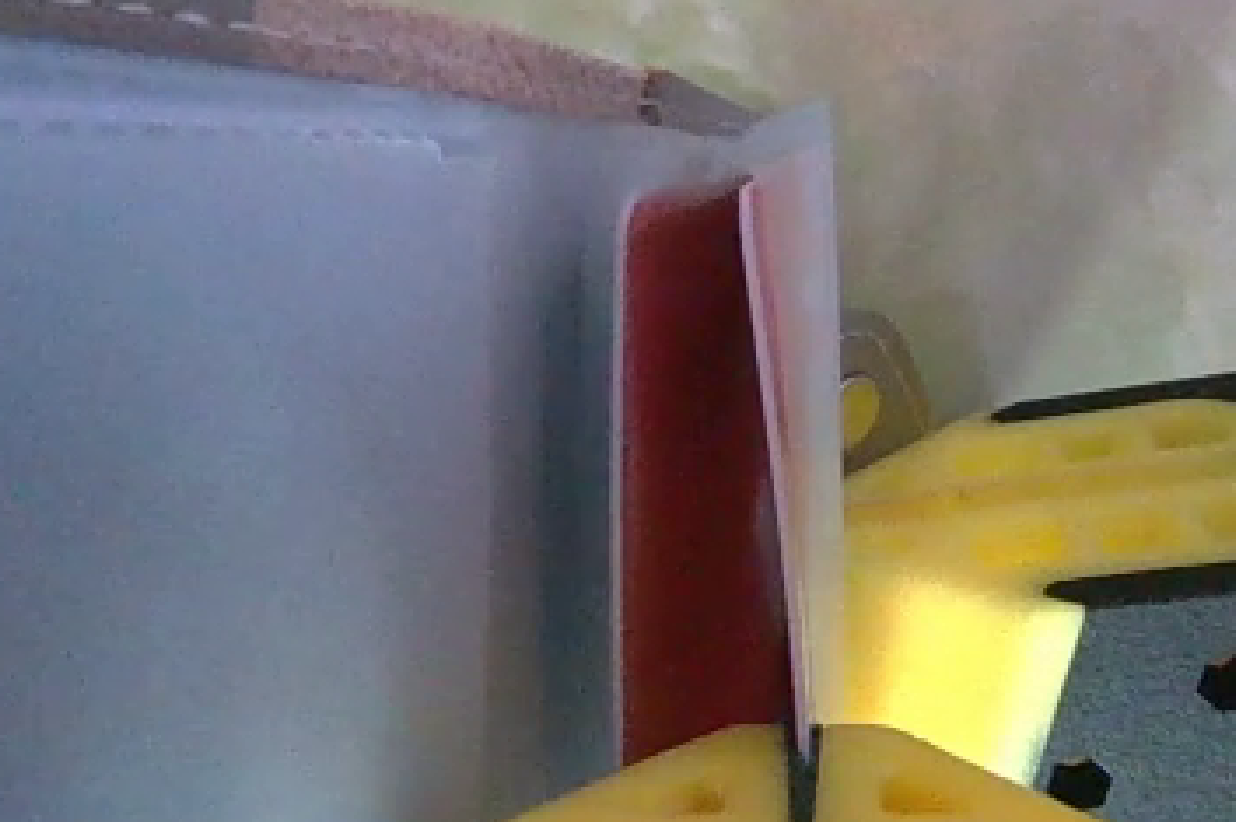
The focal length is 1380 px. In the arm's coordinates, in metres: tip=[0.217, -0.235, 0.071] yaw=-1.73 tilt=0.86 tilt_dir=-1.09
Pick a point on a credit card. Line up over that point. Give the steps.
Credit card: at (789, 463)
Spot straight below the gripper: (629, 646)
Offset right in the image ~ 0.008 m
Offset up in the image ~ 0.015 m
Image right, in the arm's axes = (cos(yaw), sin(yaw)) = (cos(-1.73), sin(-1.73)) = (-0.159, -0.987)
Image up, in the arm's axes = (-sin(yaw), cos(yaw)) = (0.987, -0.159)
Move = offset right * image right + offset up * image up = 0.008 * (-0.159, -0.987) + 0.015 * (0.987, -0.159) = (0.014, -0.010) m
Goal = tip + move = (0.217, -0.235) + (0.014, -0.010) = (0.231, -0.245) m
Length of the move = sqrt(0.014**2 + (-0.010)**2) = 0.017 m
Lined up to begin with (within 0.02 m)? 0.017 < 0.02, so yes
